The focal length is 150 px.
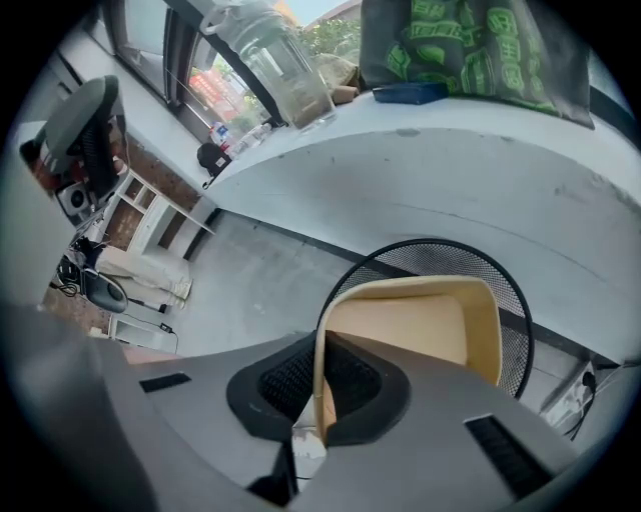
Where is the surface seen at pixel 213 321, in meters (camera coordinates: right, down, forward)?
(-0.659, 0.406, 0.744)

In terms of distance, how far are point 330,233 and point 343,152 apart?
0.256 metres

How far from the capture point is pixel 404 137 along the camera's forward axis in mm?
98

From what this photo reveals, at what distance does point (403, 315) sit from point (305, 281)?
46.9 cm

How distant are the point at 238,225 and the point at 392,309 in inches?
52.39

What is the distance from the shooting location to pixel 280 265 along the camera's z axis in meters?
0.674

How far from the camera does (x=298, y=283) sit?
22.71 inches

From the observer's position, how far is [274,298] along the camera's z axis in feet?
1.975

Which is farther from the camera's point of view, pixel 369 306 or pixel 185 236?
pixel 185 236

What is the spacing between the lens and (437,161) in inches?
3.81

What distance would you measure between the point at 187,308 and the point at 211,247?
62.0cm

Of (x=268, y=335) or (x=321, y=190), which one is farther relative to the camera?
(x=268, y=335)

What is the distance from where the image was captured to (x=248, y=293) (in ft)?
2.287

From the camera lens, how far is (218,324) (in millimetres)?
707

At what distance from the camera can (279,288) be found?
0.612 meters

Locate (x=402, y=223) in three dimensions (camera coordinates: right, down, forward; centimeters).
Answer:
(10.8, -4.2, 19.4)

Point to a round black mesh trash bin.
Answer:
(401, 259)

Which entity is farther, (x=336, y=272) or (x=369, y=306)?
(x=336, y=272)
